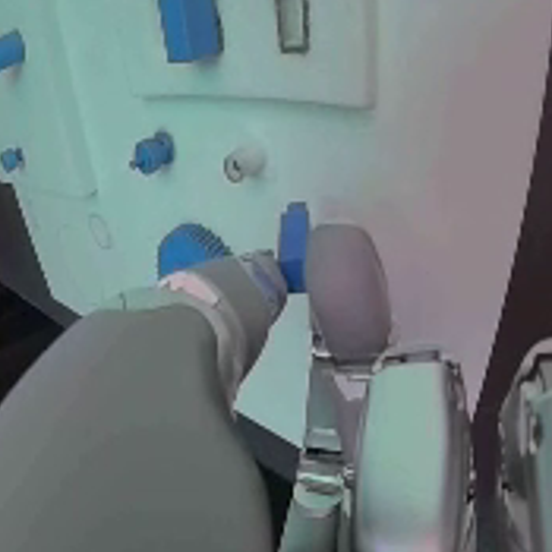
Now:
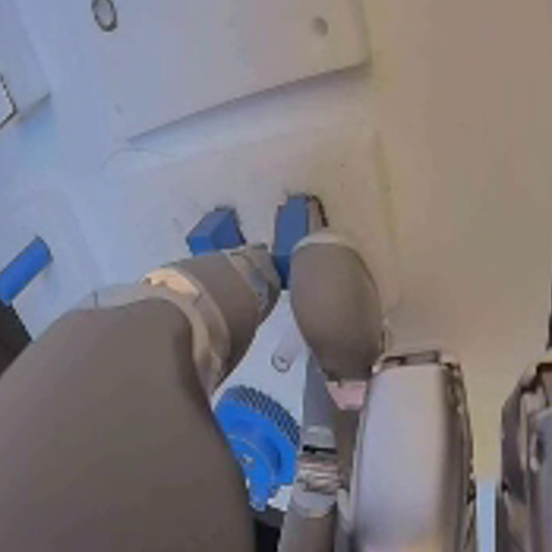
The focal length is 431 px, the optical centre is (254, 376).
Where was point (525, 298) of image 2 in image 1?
[513, 112]
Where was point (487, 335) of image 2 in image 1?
[466, 156]
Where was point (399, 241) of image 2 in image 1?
[381, 26]
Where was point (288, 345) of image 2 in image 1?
[246, 149]
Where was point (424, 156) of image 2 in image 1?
out of view
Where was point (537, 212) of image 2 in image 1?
[535, 9]
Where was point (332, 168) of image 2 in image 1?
out of view
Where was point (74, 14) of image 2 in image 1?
out of view
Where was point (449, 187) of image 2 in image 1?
out of view
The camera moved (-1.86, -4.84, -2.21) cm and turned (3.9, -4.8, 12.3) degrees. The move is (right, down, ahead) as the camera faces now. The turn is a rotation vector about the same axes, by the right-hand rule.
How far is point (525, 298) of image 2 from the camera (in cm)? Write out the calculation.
In image 1: (513, 112)
Lens distortion: too large to triangulate
Depth ≈ 12.1 cm
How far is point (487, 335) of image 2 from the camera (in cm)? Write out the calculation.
In image 1: (466, 156)
Lens distortion: too large to triangulate
Depth ≈ 13.7 cm
